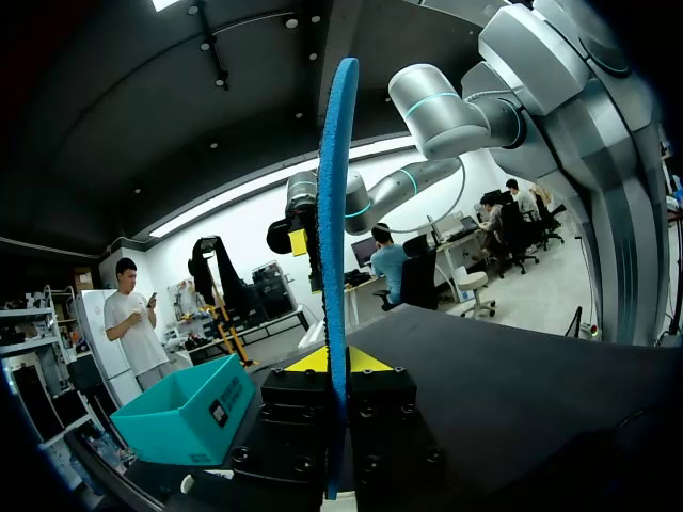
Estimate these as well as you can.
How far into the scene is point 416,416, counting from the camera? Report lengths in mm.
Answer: 62 mm
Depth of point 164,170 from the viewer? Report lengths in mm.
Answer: 2469 mm
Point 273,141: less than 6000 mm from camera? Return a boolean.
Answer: true
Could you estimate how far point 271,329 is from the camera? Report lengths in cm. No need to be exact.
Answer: 300 cm
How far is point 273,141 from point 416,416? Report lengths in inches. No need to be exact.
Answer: 139 in
